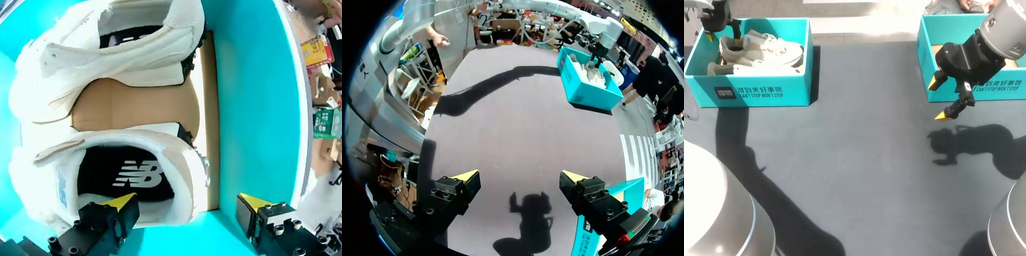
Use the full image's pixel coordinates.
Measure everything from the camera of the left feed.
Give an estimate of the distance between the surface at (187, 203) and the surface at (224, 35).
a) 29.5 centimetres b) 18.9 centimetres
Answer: b
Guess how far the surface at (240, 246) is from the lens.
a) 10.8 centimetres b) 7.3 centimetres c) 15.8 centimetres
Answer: a
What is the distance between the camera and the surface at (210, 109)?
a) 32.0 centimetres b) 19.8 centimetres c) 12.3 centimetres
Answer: b
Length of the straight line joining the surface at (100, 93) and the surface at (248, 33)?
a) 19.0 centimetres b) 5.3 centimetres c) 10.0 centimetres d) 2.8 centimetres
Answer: a
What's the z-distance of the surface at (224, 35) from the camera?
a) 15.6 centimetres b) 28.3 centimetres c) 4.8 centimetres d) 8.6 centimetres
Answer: a
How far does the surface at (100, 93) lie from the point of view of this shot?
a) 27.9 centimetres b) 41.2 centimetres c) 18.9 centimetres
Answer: c
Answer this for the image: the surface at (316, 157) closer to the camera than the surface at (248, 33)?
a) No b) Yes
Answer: a
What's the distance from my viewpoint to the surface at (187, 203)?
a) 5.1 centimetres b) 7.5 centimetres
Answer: b
